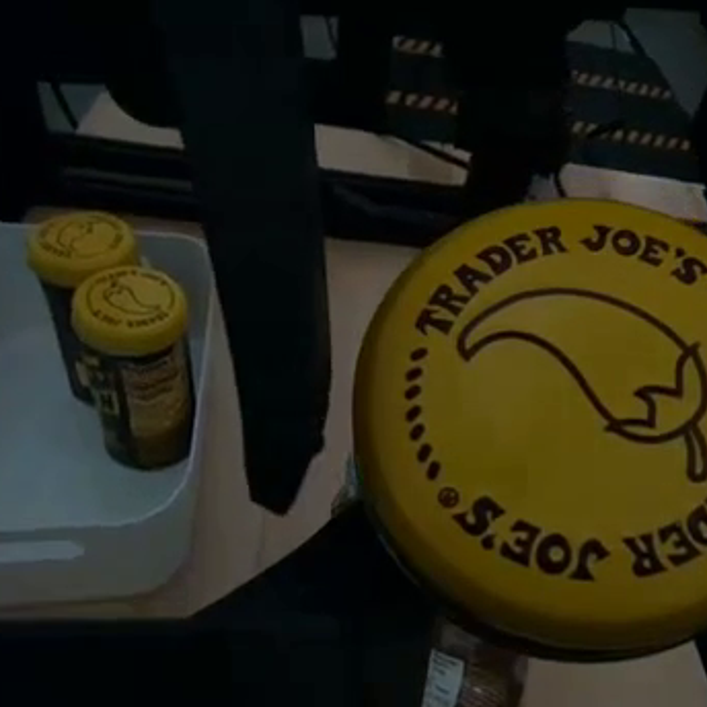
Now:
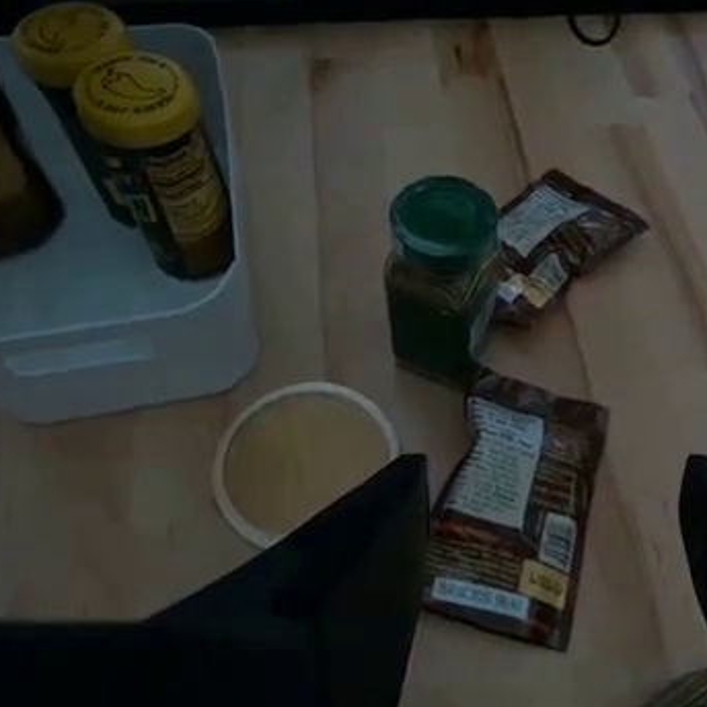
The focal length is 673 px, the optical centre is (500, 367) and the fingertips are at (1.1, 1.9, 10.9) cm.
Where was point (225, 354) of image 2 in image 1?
[156, 555]
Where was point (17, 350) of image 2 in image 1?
out of view
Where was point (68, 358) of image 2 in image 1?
out of view
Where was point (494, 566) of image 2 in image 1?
out of view
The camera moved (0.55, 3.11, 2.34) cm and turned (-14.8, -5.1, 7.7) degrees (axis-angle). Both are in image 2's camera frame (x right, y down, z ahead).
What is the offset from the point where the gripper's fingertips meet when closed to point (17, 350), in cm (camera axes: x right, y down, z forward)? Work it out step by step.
In image 1: out of view, so can't triangulate
Depth by eye ≈ 26.6 cm
Right of the camera ≈ -19.3 cm
Down from the camera ≈ -0.7 cm
From the fingertips = (right, down, depth) - fingertips = (-19.3, -0.7, 26.6) - (1.1, 1.9, 10.9) = (-20.4, -2.6, 15.7) cm
Between the fingers? no
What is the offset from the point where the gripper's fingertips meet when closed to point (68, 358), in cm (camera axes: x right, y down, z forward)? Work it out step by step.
In image 1: out of view, so can't triangulate
Depth by eye ≈ 28.2 cm
Right of the camera ≈ -18.3 cm
Down from the camera ≈ -0.4 cm
From the fingertips = (right, down, depth) - fingertips = (-18.3, -0.4, 28.2) - (1.1, 1.9, 10.9) = (-19.4, -2.3, 17.3) cm
Between the fingers? no
